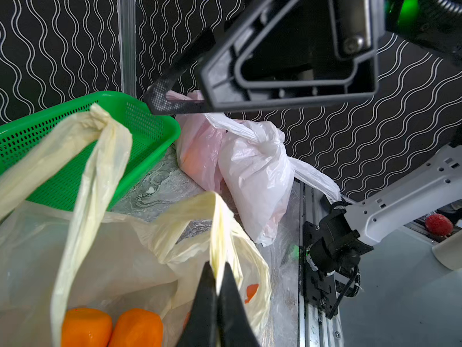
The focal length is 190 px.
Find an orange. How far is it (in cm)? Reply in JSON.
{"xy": [139, 327], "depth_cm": 25.5}
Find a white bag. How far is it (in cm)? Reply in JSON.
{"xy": [258, 170], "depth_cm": 40.8}
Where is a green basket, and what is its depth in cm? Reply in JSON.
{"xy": [147, 127], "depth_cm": 58.8}
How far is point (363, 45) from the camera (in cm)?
7.9
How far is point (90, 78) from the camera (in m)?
0.61
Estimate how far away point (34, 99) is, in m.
0.49
